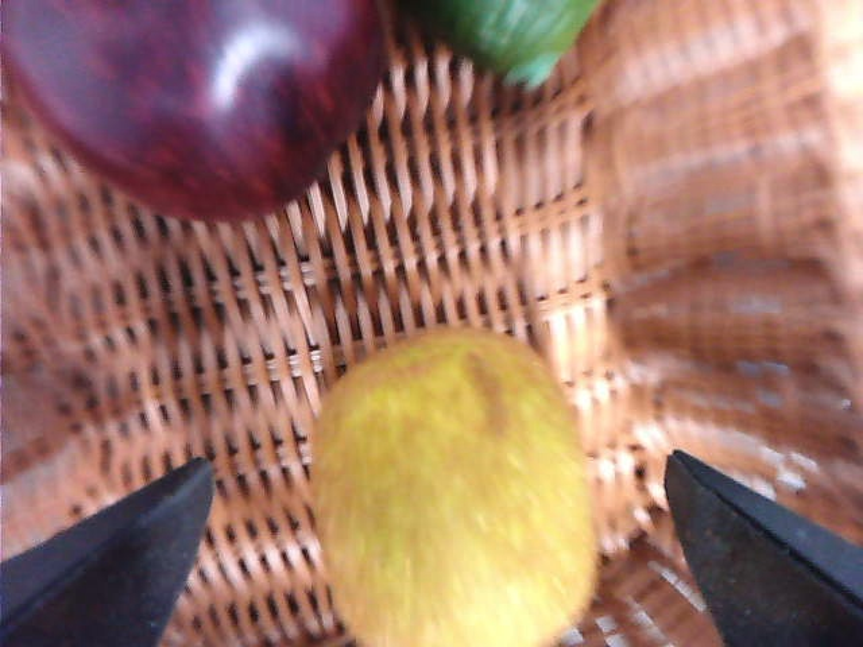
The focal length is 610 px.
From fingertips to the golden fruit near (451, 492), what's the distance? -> 0.014 m
